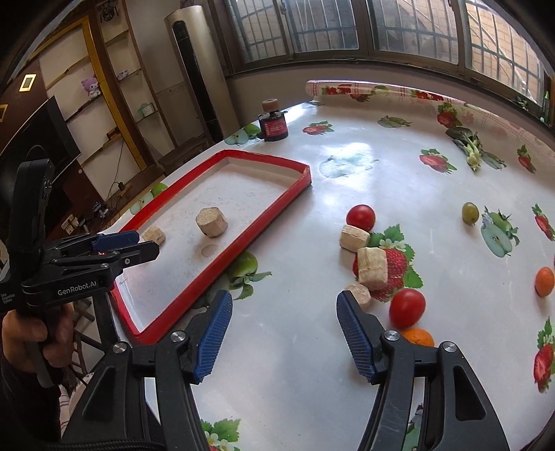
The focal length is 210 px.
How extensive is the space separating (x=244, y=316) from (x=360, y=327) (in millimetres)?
133

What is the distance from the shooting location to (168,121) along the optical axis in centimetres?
163.6

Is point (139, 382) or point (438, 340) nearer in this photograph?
point (139, 382)

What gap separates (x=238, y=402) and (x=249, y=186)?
0.287 meters

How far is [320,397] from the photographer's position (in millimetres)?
132

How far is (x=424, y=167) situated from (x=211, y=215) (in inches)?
13.24

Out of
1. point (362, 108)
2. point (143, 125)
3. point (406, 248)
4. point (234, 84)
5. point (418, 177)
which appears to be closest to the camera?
point (406, 248)

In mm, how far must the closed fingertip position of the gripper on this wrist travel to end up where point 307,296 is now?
69

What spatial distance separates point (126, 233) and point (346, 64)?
4.914ft

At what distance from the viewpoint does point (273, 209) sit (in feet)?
0.801

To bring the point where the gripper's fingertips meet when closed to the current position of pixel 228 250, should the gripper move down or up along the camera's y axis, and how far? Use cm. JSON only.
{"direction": "up", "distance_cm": 2.5}

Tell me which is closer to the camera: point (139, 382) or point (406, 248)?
point (139, 382)

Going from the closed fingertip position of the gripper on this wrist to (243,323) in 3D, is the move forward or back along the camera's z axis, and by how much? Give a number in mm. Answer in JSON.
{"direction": "forward", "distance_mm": 58}

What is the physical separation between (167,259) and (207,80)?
1.899 m

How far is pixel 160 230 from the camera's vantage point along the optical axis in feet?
0.874

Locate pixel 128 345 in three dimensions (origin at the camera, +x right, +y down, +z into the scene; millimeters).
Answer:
(-63, 43, 62)

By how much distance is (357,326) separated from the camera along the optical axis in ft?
0.276

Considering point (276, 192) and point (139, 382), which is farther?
point (276, 192)

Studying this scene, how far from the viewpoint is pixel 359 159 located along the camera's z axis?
1.066 ft

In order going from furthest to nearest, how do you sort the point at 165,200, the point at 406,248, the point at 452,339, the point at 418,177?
the point at 165,200, the point at 418,177, the point at 406,248, the point at 452,339

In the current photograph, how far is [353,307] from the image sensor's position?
0.097 meters

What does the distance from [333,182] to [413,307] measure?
0.209 meters

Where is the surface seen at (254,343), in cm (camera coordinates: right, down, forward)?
(-2.6, 9.2, 17.3)

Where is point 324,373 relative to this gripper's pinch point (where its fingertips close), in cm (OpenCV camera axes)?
(3.2, 7.1, 1.5)

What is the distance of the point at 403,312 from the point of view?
14.2 centimetres

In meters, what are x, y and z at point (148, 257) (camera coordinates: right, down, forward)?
(-0.124, 0.017, 0.169)

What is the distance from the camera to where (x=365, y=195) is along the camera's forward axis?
26.5 centimetres
